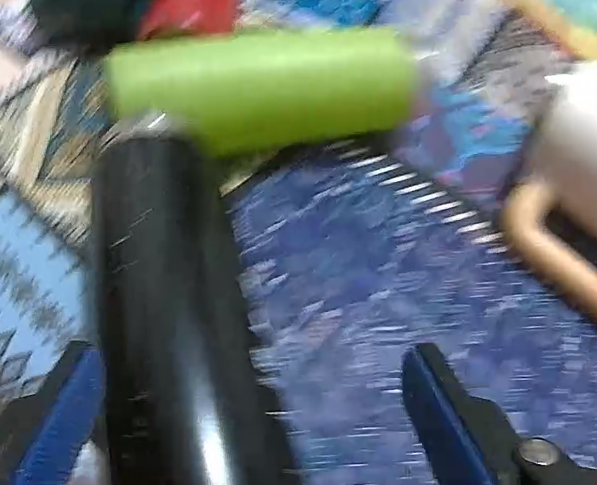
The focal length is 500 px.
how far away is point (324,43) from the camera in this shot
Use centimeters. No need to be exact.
approximately 25 cm
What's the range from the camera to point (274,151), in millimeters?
approximately 282 mm
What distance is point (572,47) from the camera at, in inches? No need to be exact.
approximately 18 in
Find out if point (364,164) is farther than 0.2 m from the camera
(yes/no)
yes
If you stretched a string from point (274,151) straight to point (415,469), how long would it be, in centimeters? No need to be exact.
approximately 18 cm
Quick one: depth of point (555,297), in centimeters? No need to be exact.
approximately 24 cm
